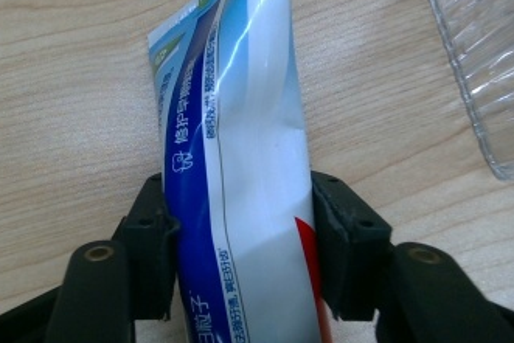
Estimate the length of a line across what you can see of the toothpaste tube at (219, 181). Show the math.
Physical span ~ 3.3 cm
Edges: (163, 188), (308, 172)
Span in pixels = sqrt((308 - 163)**2 + (188 - 172)**2) = 146 px
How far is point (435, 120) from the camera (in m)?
0.111
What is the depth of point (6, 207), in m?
0.119
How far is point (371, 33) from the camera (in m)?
0.116
